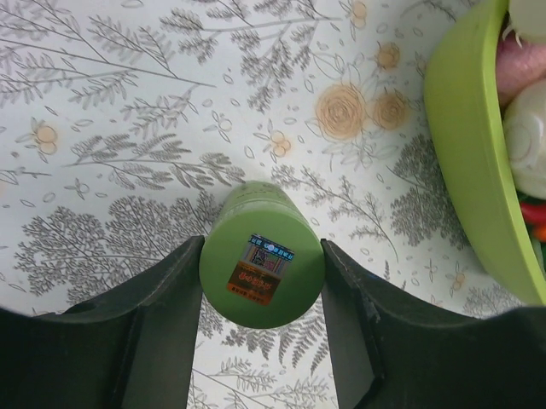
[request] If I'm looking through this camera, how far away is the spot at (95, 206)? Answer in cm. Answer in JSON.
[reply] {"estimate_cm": 20.9}
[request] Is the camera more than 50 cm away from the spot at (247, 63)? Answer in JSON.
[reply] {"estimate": false}
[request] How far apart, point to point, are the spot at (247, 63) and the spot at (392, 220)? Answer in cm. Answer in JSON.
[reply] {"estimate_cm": 16.3}
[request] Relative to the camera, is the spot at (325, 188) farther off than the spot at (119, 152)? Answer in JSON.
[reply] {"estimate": true}
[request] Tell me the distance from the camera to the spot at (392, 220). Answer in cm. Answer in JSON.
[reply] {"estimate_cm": 26.9}
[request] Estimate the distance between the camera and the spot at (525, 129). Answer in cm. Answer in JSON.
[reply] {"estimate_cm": 17.6}
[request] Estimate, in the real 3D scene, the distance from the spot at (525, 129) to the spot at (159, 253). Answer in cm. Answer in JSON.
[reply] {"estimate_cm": 22.7}
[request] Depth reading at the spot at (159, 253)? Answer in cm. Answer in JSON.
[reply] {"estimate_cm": 22.4}
